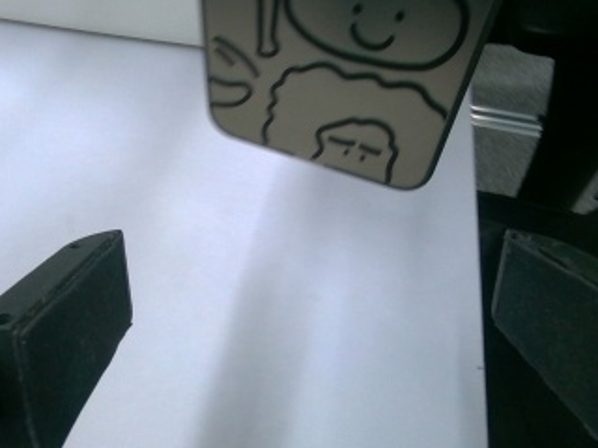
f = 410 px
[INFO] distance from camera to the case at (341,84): 11.6 cm
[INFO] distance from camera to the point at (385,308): 17.8 cm
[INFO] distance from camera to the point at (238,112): 13.4 cm
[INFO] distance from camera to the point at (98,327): 7.2 cm
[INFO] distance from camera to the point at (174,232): 19.2 cm
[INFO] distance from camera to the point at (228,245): 19.0 cm
